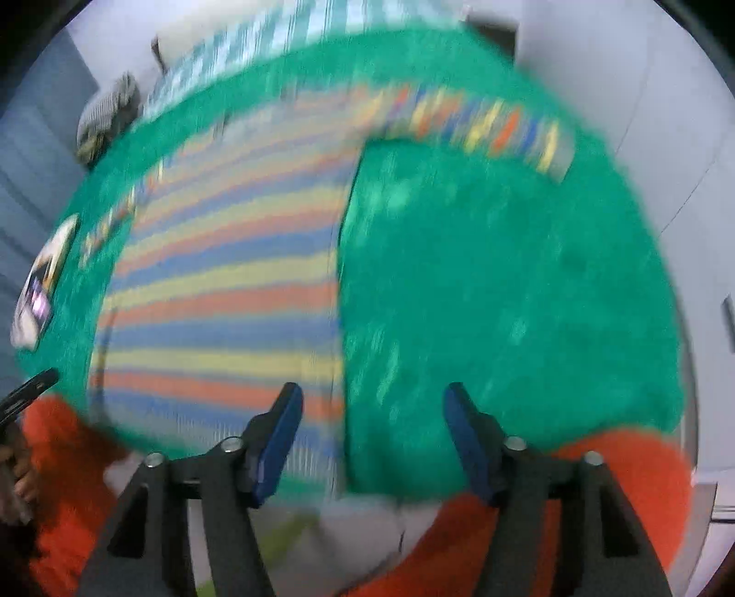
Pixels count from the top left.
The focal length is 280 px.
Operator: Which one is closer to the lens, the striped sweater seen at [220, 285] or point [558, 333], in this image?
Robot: point [558, 333]
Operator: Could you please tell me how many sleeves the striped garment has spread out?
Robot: Two sleeves
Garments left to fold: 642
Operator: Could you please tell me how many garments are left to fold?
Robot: There are 642 garments left to fold.
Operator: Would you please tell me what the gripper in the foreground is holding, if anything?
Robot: The gripper is open and is not holding anything.
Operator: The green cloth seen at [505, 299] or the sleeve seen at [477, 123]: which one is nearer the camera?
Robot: the green cloth
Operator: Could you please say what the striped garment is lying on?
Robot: A green covered surface
